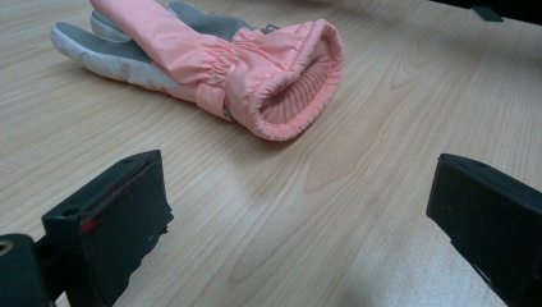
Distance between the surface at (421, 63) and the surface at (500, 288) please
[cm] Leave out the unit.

22.9

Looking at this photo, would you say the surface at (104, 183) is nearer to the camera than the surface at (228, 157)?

yes

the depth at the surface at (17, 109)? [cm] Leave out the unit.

19.0

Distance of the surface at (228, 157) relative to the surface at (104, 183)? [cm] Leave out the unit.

9.7

